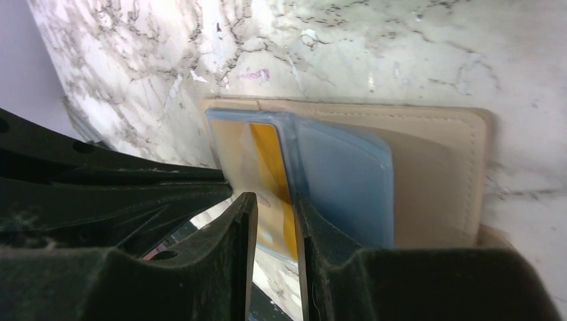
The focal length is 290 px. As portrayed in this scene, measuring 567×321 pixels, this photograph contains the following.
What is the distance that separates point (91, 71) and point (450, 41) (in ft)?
1.31

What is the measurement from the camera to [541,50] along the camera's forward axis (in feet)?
0.23

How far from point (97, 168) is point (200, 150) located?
0.09 meters

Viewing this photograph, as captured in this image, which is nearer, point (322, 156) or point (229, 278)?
point (229, 278)

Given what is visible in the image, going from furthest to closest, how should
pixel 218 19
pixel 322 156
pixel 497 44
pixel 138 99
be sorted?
pixel 138 99
pixel 218 19
pixel 322 156
pixel 497 44

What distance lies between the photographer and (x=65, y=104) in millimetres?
582

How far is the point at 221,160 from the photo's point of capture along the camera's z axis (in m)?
0.18

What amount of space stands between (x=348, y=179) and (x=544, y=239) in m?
0.06

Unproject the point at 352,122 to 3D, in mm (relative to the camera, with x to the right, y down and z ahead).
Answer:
(26, -16, 115)

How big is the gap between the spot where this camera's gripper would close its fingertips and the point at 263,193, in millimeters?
20

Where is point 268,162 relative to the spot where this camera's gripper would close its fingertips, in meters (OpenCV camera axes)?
(-0.004, -0.018, 0.002)

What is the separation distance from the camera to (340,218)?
13.2cm

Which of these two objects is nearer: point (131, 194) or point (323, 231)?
point (323, 231)

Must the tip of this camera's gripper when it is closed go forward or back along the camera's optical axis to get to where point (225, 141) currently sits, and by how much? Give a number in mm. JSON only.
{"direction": "forward", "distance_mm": 22}

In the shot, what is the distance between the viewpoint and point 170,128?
0.824 feet

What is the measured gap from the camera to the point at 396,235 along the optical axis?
0.12 m

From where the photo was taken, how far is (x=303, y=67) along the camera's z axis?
0.405 ft

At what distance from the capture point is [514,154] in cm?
8.2

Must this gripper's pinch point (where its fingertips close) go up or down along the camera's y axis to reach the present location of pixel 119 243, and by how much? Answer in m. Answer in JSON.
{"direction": "down", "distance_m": 0.027}

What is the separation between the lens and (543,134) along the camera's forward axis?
0.08 metres

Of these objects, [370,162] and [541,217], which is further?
[370,162]

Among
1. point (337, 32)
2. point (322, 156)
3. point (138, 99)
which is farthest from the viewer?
point (138, 99)

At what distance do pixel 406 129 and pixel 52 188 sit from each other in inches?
5.85

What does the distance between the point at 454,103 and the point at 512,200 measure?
0.04m

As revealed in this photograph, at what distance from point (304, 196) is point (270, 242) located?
0.237ft

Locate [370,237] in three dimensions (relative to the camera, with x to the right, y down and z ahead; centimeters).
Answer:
(3.7, 3.2, 12.5)

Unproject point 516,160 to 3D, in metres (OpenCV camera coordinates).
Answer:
(0.067, -0.001, 0.083)
